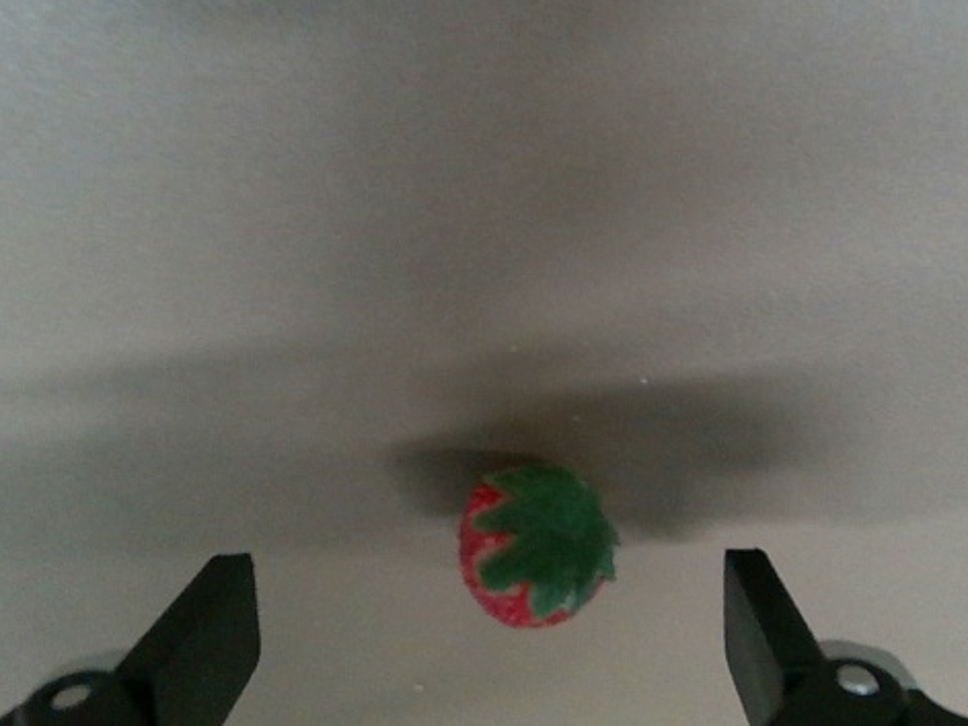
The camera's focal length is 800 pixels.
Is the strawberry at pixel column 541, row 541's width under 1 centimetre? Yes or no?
no
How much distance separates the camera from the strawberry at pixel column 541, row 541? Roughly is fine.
about 6 inches
